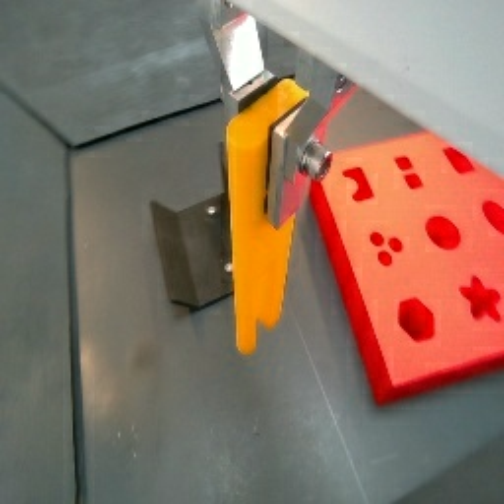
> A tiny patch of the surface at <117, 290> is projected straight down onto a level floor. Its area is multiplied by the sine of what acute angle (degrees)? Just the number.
90
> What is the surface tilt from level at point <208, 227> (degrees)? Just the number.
0
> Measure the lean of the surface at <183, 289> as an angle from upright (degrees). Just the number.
39
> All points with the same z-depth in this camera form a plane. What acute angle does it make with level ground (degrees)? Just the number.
35
